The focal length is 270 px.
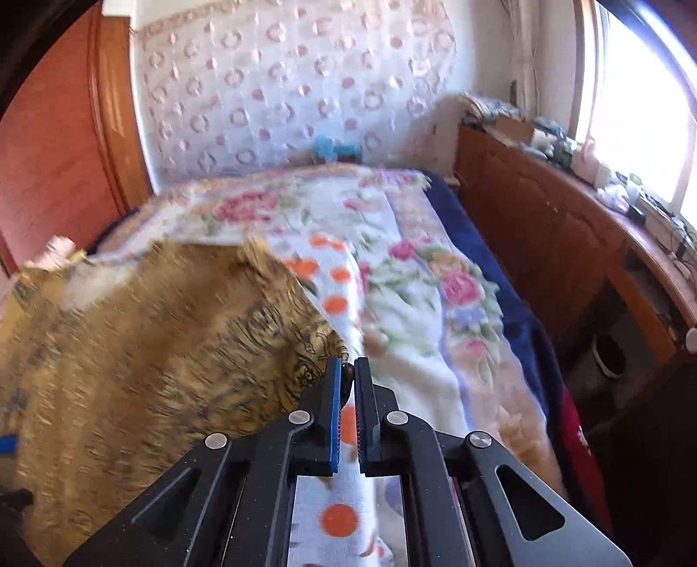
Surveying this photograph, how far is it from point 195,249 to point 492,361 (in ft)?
1.601

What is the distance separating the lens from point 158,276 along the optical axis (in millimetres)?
220

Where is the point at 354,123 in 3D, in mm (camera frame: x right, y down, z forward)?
(45, -1171, 1548)

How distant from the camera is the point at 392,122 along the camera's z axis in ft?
4.984

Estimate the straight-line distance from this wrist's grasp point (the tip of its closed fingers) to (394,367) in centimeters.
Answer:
31.1

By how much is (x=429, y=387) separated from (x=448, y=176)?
1826 mm

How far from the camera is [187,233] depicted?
31.31 inches

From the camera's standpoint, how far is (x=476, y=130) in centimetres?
134.5

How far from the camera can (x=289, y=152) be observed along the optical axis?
1.681 meters

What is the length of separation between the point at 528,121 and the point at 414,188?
841 mm

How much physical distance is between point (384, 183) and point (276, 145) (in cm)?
104.7

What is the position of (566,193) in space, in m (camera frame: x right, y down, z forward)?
(0.867, -0.418, 0.762)

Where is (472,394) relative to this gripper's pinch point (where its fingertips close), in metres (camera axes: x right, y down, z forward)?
(0.201, 0.118, 0.259)

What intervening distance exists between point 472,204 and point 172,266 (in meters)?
1.719

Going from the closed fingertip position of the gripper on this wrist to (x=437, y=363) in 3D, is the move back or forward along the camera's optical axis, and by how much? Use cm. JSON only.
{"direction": "forward", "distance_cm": 30.2}

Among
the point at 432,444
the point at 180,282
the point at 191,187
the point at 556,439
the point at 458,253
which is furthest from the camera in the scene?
the point at 191,187

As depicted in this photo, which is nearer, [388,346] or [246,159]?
[388,346]

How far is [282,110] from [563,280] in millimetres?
1867

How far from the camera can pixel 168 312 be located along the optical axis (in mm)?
186

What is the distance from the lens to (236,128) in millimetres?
1514

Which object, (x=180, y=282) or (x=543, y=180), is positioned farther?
(x=543, y=180)

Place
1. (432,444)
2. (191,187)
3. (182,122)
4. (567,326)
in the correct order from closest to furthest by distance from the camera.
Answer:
(432,444) → (567,326) → (191,187) → (182,122)

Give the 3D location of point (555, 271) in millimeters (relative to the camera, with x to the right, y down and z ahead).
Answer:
(856, -115, 881)

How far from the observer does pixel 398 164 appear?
1715mm

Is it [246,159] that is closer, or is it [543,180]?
[543,180]

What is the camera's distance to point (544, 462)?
0.290 m

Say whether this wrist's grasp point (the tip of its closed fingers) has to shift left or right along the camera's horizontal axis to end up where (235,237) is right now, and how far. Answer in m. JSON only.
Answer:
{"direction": "left", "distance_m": 0.346}
